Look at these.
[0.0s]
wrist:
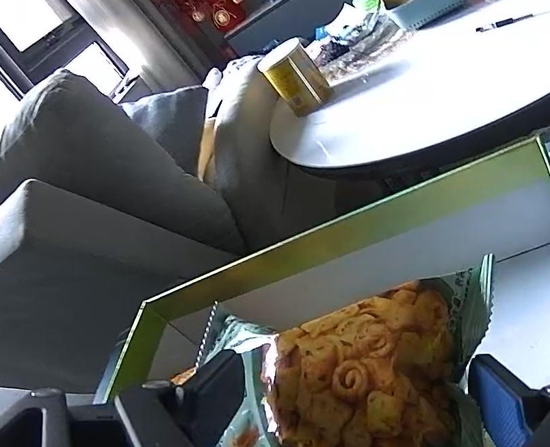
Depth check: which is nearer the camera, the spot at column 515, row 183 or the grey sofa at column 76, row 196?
The spot at column 515, row 183
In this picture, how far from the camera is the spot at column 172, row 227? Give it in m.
Roughly 0.662 meters
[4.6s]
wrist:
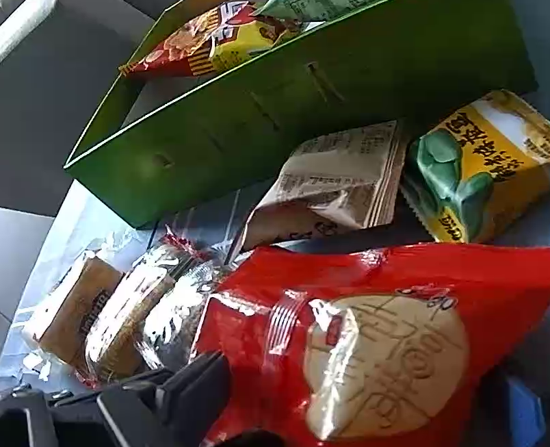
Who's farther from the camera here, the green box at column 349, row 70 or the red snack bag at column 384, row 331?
The green box
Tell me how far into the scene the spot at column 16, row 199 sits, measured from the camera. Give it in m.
Roughly 0.922 meters
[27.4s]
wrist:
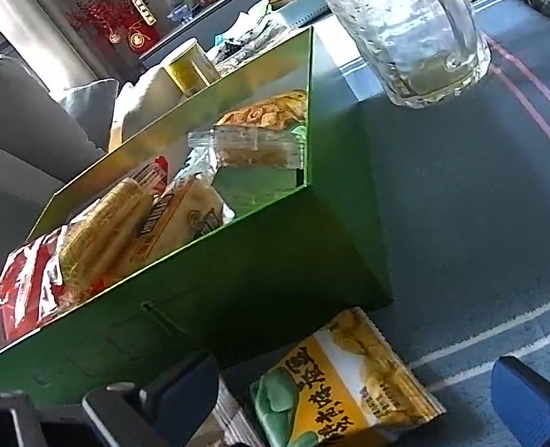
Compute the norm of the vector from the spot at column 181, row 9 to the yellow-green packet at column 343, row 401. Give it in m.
Roughly 2.437 meters
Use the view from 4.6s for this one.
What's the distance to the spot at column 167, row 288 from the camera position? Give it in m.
Roughly 0.248 meters
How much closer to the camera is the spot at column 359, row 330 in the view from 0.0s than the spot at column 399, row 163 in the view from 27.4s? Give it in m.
0.147 meters
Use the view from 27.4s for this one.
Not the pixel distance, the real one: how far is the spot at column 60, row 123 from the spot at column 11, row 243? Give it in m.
Roughly 0.187 meters
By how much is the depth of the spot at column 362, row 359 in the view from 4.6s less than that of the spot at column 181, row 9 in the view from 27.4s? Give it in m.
2.182 meters
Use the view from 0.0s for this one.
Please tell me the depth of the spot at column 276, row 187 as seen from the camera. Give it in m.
Roughly 0.839 meters
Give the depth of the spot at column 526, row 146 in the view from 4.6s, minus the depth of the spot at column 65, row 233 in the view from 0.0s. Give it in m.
-0.328 meters
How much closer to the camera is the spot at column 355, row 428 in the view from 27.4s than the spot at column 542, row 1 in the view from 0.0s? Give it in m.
0.496 meters
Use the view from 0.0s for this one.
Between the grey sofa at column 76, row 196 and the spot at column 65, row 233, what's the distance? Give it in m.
Roughly 0.051 meters
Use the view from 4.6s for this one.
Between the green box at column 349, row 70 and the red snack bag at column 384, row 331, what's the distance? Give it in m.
Roughly 0.143 meters
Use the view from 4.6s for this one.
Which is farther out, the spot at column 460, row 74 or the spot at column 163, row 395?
The spot at column 460, row 74
